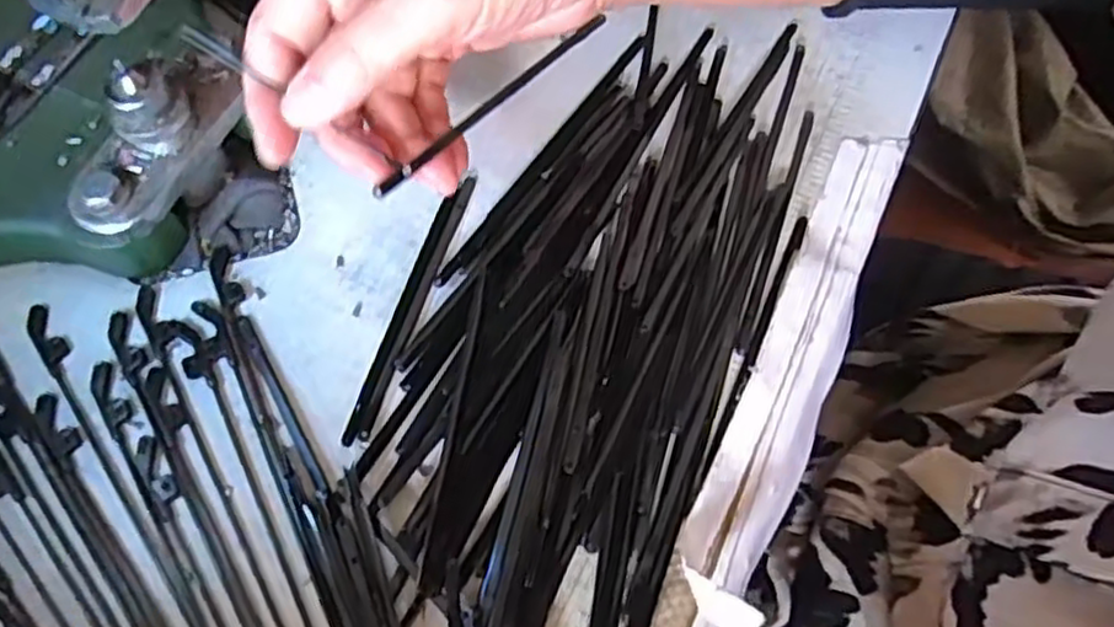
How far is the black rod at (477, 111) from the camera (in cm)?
26.7
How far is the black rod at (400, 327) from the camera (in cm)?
28.3
